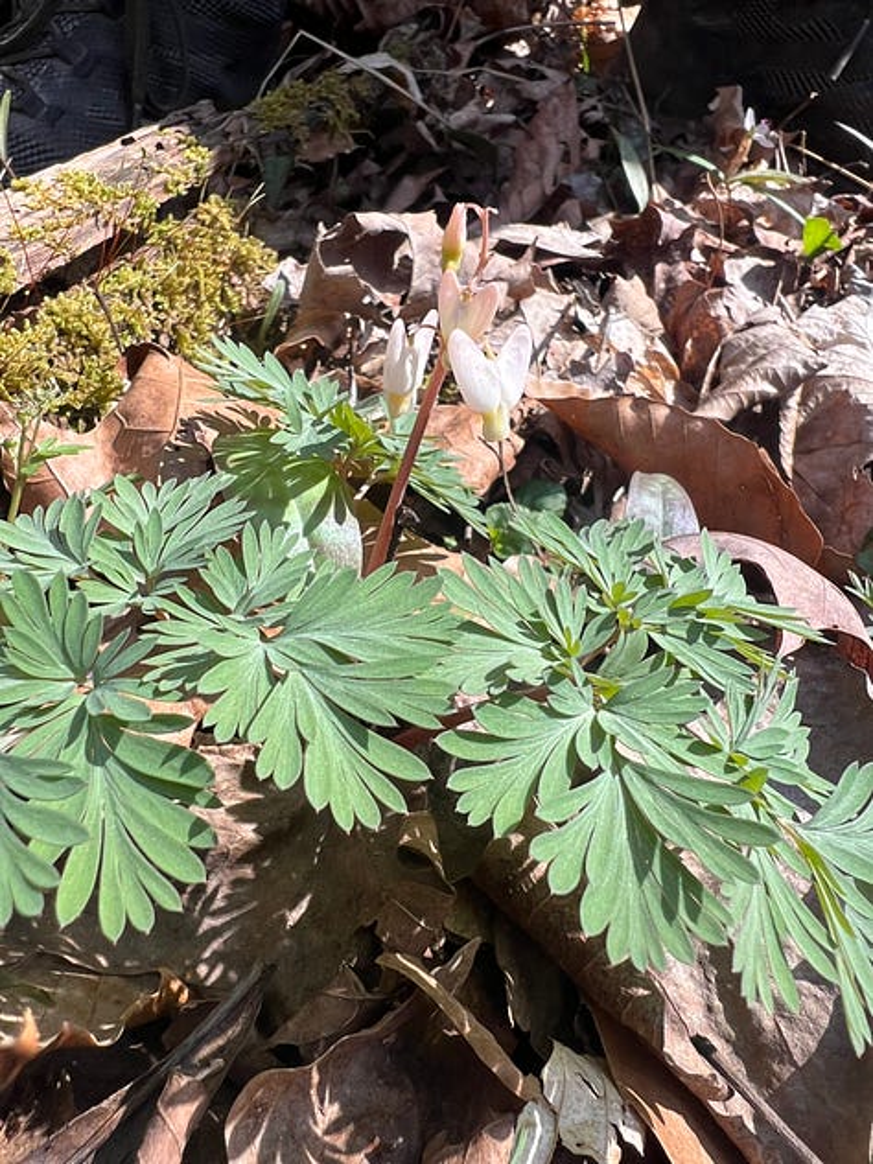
will need to grip the flower cluster, how wide is it
[centimeters] 2 centimeters
Any idea how wide the green leaf at 315,678 is? [centimeters] 4 centimeters
Give the true size of the pink-tipped flower at 492,378 along its longest axis. [centimeters] 2 centimeters
What depth would a depth sensor at the camera report for the green leaf at 315,678? [centimeters] 22 centimeters
I'm curious how long the flower cluster is. [centimeters] 4 centimeters
The pink-tipped flower at 492,378 is how far from the camera? [centimeters] 25 centimeters
